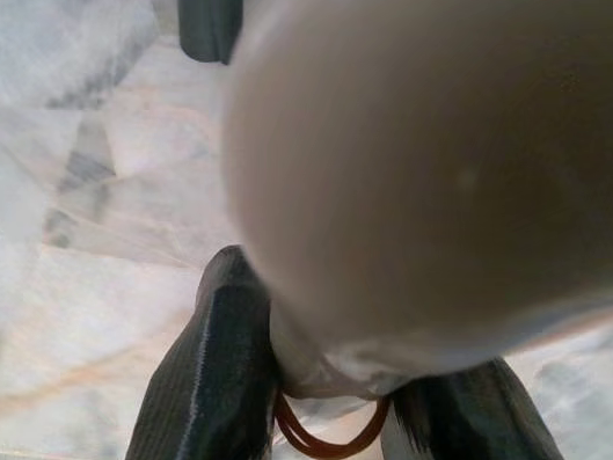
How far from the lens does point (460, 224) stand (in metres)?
0.069

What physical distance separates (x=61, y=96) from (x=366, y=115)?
1.001 m

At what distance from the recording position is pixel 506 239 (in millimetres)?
71

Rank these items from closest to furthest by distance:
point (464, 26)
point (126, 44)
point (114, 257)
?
1. point (464, 26)
2. point (114, 257)
3. point (126, 44)

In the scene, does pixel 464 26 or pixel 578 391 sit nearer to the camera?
pixel 464 26

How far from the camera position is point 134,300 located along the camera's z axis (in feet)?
2.584

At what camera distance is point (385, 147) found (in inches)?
2.68

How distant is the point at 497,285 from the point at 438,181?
0.020 m

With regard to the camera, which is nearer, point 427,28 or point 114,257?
point 427,28

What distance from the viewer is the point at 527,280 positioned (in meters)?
0.076

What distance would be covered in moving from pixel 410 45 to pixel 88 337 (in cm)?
80.4

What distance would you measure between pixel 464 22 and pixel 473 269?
0.114 feet

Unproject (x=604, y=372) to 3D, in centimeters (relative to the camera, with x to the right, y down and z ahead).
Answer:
(55.9, 26.8, 90.1)

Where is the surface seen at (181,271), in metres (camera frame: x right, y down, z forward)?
(-0.220, 0.073, 0.822)

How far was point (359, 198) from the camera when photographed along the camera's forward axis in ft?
0.231

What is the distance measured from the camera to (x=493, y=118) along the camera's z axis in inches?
2.59

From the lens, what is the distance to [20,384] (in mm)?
706
